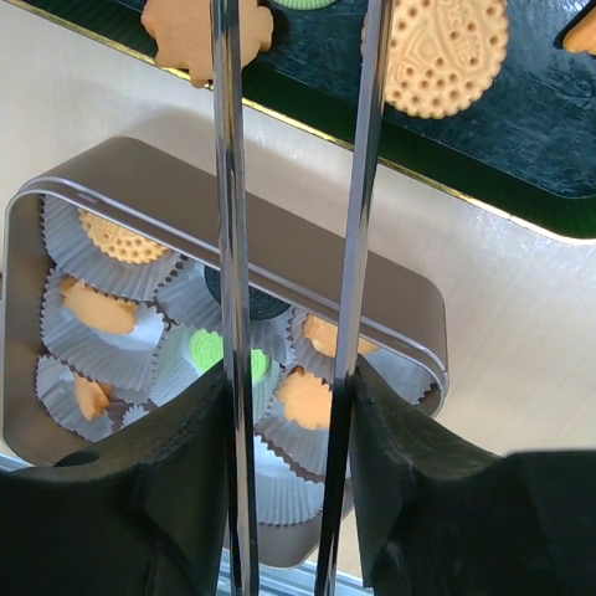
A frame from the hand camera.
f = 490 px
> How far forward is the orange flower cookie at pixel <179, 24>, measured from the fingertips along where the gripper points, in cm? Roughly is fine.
Approximately 10 cm.
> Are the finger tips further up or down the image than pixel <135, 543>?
The finger tips are further up in the image.
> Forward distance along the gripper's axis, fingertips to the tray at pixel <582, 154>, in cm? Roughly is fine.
About 8 cm along the axis.
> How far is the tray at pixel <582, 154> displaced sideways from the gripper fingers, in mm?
It's 106 mm right.
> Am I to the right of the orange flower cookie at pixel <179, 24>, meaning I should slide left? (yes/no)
yes
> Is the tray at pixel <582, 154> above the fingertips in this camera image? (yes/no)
Yes.
